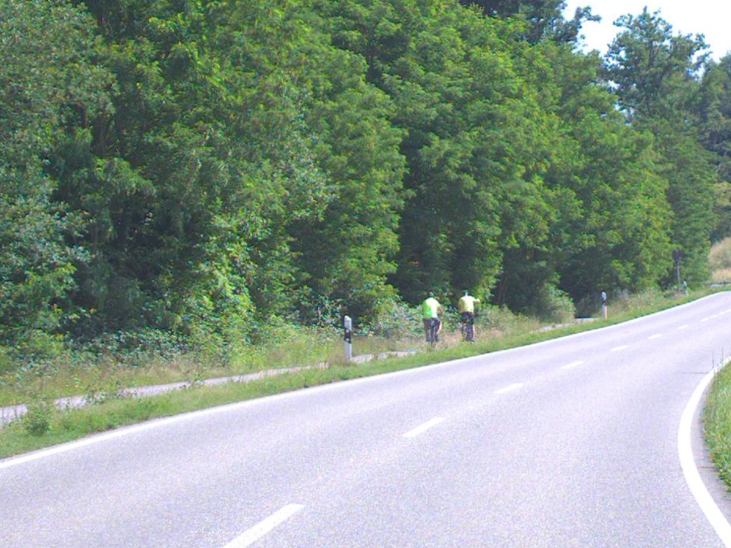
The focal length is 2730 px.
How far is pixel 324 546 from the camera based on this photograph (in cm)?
1600

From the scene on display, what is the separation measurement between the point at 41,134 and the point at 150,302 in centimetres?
696

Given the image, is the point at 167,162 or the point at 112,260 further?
the point at 167,162

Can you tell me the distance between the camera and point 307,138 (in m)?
70.2

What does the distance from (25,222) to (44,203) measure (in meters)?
0.95

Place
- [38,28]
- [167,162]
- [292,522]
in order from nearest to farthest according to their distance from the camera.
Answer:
[292,522], [38,28], [167,162]

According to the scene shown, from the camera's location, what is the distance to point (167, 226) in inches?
2409

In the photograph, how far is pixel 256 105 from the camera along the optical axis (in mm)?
57902

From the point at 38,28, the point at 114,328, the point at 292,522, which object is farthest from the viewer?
the point at 114,328

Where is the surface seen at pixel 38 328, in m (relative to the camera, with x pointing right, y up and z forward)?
(-6.40, -1.06, 53.73)

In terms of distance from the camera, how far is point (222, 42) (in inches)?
2213

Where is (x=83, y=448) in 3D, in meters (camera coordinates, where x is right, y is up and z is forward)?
(-2.57, -1.59, 24.95)

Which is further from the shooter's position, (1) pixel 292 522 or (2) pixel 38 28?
(2) pixel 38 28

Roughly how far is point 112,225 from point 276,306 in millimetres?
12906

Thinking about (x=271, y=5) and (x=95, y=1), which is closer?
(x=95, y=1)

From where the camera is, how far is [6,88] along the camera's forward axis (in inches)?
2000

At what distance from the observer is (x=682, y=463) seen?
78.8 ft

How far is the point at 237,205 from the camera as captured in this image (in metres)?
61.4

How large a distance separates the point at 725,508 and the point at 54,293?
34104 mm

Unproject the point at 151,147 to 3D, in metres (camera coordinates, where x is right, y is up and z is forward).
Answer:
(-4.54, 2.67, 58.36)

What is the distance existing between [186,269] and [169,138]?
11.2 feet

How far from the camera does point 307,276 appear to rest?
71.1m

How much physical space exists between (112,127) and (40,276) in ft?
10.8
